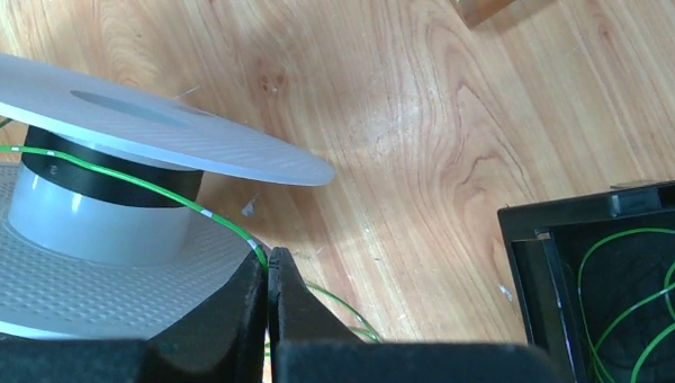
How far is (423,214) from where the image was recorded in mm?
275

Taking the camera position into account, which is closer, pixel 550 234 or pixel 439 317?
pixel 550 234

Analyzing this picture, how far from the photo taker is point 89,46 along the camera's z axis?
1.186 feet

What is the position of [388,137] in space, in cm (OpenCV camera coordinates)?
(2.8, -3.0, 28.1)

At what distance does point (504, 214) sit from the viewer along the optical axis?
0.746ft

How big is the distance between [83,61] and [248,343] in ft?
1.19

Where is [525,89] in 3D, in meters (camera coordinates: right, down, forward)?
(0.095, -0.052, 0.256)

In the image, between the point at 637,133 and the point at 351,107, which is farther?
the point at 351,107

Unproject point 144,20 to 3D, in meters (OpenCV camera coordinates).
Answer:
(-0.141, -0.125, 0.342)

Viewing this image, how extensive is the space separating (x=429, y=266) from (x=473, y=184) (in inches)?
2.00

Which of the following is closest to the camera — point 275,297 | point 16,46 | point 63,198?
point 275,297

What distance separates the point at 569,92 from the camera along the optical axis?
0.25 m

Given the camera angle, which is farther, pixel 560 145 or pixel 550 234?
pixel 560 145

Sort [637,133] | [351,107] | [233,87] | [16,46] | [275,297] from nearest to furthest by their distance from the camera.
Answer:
[275,297] < [637,133] < [351,107] < [233,87] < [16,46]

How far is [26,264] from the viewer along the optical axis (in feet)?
0.53

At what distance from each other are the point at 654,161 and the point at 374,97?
139 mm

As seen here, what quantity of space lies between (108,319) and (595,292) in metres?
0.22

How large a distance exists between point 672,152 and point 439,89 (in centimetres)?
11.0

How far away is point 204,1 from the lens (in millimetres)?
323

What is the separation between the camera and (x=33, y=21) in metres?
0.38

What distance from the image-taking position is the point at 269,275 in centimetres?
11.7

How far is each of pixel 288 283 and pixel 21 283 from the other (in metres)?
0.10

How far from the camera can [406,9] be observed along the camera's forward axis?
276 millimetres
